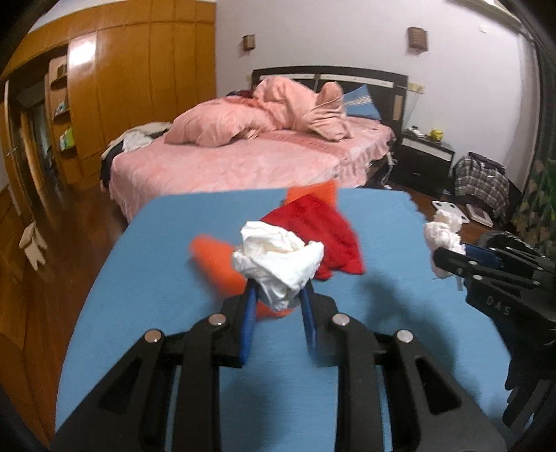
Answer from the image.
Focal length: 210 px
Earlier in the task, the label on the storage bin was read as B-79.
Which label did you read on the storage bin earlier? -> B-79
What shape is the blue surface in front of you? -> Rectangular
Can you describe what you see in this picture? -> Black gripper fingers hold a crumpled white wad above a blue surface with red and orange items on it, with a bed covered in pink bedding behind in a bedroom.
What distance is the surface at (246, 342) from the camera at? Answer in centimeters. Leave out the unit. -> 7.0
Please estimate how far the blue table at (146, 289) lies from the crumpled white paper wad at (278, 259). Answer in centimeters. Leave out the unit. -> 22.8
